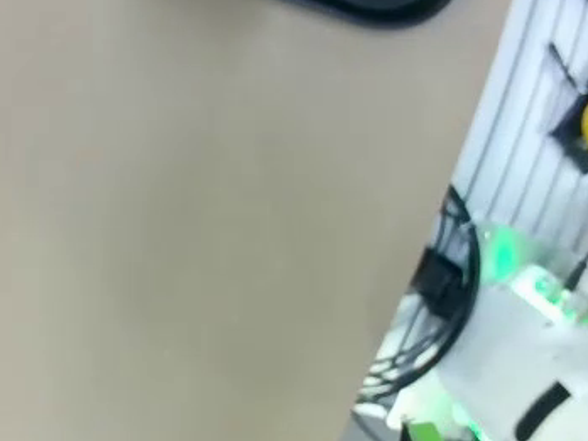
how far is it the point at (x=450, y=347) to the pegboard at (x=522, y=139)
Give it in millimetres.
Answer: Best guess: 212 mm.
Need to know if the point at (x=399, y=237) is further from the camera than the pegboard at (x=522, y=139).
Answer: No
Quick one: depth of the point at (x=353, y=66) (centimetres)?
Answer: I'd estimate 38.9 cm.
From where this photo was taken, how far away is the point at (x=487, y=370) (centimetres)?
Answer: 52.2 cm.
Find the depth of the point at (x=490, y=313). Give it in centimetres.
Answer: Looks like 55.8 cm.
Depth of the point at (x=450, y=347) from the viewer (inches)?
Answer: 22.6 in, roughly.
